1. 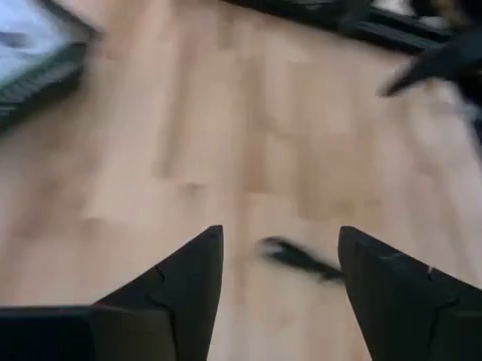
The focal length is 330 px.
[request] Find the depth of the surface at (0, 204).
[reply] 24.7 cm.
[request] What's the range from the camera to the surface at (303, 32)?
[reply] 46.1 cm.
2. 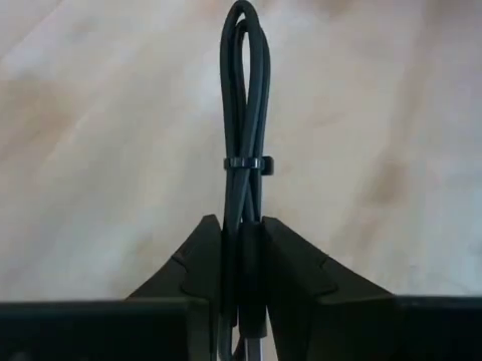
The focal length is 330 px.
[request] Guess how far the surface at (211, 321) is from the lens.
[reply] 6.6 cm.
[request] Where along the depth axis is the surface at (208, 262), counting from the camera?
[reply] 7.3 cm.
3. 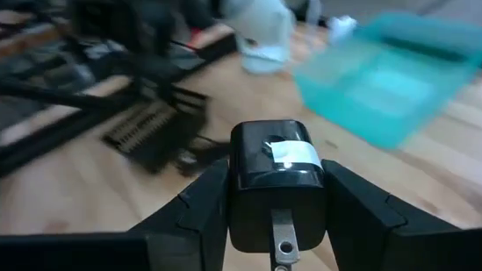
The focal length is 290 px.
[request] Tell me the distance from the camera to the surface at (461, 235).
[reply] 4.2 cm.
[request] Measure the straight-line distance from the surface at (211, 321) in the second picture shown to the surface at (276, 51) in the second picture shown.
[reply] 15.6 cm.
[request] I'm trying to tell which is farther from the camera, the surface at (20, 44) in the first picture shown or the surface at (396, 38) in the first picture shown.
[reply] The surface at (396, 38) in the first picture shown.
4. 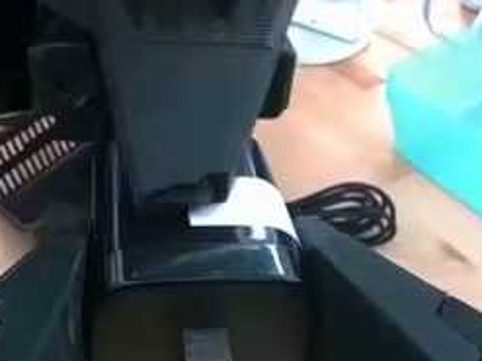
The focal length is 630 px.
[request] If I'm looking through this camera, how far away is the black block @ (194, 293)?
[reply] 8.9 cm.
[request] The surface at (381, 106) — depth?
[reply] 53.3 cm.
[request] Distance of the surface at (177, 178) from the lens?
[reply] 9.5 cm.
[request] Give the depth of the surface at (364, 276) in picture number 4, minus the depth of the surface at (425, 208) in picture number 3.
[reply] -21.5 cm.
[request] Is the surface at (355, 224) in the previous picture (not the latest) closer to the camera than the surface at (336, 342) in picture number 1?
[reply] Yes.
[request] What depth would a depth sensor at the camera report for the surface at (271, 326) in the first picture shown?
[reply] 25.7 cm.
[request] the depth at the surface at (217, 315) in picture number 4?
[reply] 9.2 cm.
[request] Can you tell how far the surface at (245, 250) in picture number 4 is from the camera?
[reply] 9.2 cm.
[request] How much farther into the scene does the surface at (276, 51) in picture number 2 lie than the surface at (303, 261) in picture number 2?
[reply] 10.8 cm.
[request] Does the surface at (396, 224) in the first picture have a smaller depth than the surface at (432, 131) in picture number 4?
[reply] Yes.
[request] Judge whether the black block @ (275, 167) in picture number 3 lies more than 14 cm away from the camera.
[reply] No.
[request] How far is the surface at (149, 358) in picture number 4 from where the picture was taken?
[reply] 9.4 cm.
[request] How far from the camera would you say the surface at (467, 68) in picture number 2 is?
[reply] 23.0 cm.
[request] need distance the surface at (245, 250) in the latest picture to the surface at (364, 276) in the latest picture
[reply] 1.7 cm.
